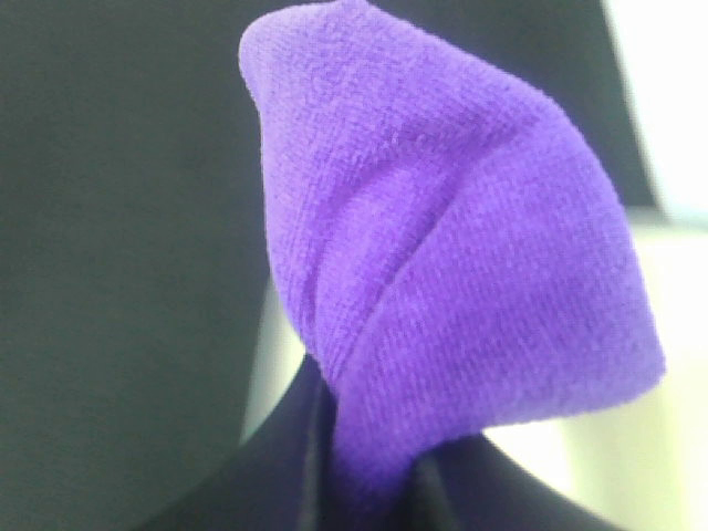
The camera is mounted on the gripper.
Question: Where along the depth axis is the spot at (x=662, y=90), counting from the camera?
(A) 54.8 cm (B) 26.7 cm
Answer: (A)

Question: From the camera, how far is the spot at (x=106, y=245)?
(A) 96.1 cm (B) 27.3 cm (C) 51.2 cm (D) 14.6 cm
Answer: (C)

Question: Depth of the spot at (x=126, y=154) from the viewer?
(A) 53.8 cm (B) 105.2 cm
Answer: (A)

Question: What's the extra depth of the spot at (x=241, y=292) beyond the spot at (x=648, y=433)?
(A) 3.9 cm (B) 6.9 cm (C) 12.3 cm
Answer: (B)

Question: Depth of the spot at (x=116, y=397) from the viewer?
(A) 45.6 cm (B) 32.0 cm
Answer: (A)

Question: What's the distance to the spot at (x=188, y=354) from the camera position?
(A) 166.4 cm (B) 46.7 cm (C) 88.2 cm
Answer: (B)

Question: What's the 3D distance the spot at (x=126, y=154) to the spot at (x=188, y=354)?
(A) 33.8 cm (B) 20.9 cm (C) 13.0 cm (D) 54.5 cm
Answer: (B)

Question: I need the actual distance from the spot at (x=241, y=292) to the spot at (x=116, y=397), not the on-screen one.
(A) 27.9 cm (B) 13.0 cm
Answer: (B)

